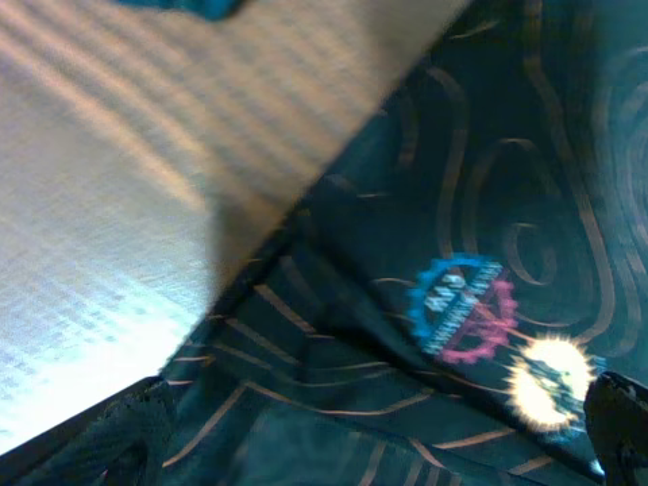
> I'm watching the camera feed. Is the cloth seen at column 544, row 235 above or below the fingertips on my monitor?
In the image, the cloth seen at column 544, row 235 is above the fingertips.
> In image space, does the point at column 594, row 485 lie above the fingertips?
No.
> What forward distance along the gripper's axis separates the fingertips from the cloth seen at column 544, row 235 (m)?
0.089m ahead.
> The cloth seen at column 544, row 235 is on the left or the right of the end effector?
Right, no doubt.
